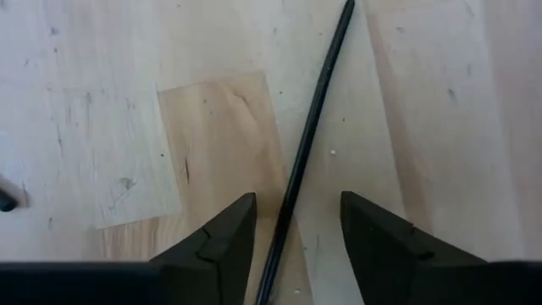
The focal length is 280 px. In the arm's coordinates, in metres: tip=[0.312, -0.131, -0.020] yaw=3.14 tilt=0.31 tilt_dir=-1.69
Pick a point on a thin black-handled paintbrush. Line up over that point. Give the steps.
Thin black-handled paintbrush: at (309, 144)
Where the gripper would land: (298, 202)
Offset right in the picture ≈ 0.004 m
Offset up in the picture ≈ 0.023 m
Picture right, in the arm's axes = (cos(yaw), sin(yaw)) = (cos(3.14), sin(3.14)) = (-1.000, 0.002)
Picture up, in the arm's axes = (-sin(yaw), cos(yaw)) = (-0.002, -1.000)
Move = offset right × picture right + offset up × picture up = 0.004 × (-1.000, 0.002) + 0.023 × (-0.002, -1.000) = (-0.004, -0.023) m
Target = tip + move = (0.312, -0.131) + (-0.004, -0.023) = (0.308, -0.154) m
Distance to move = √((-0.004)² + (-0.023)²) = 0.023 m
Lined up before the move (within 0.02 m)? 0.023 ≥ 0.02, so no
